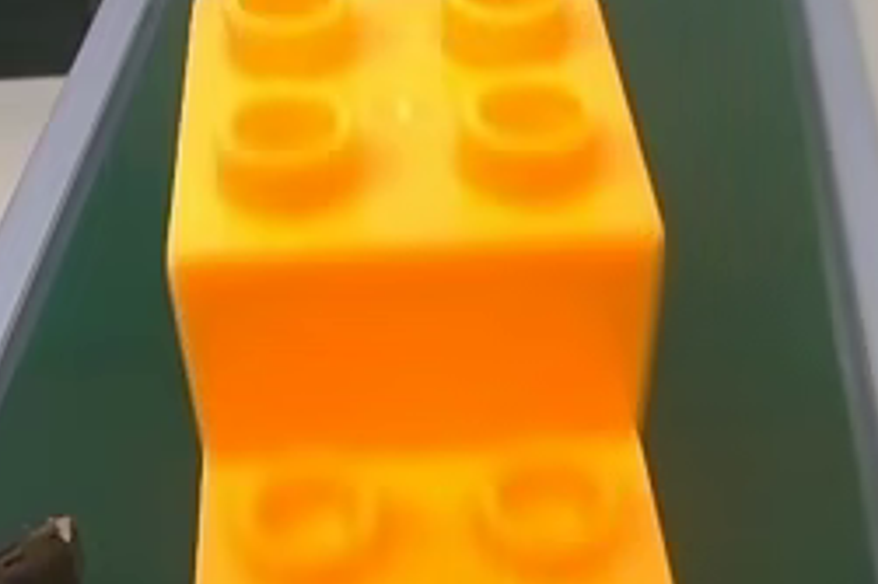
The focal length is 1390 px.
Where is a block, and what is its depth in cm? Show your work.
Pixel: (414, 309)
Edge pixels: (183, 351), (655, 327)
Span in pixels = √((655 − 183)² + (351 − 327)²) = 473 px
Actual span ≈ 3.2 cm
Distance from the camera = focal length × actual span / span in pixels = 1390 × 3.2 / 473 = 9.4 cm
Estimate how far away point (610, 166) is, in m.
0.093
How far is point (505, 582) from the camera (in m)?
0.093
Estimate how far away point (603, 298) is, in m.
0.092
